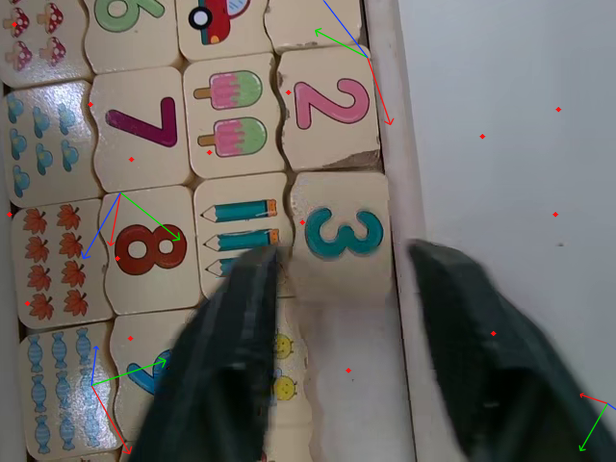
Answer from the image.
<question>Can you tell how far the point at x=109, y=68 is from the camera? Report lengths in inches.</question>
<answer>around 4.5 in</answer>
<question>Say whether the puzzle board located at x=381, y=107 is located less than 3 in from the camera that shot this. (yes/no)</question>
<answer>no</answer>
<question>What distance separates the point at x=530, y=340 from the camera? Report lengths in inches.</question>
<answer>around 2.5 in</answer>
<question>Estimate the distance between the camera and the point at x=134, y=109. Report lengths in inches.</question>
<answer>around 4.4 in</answer>
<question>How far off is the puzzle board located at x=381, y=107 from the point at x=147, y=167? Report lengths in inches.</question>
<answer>around 2.8 in</answer>
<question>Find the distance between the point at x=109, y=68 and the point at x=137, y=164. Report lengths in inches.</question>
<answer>around 1.2 in</answer>
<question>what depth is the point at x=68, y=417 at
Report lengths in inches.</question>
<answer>around 4.4 in</answer>
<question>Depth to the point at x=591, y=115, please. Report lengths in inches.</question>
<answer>around 4.4 in</answer>
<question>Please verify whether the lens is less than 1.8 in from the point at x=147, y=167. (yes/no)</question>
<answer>no</answer>
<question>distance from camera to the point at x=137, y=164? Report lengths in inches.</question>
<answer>around 4.4 in</answer>
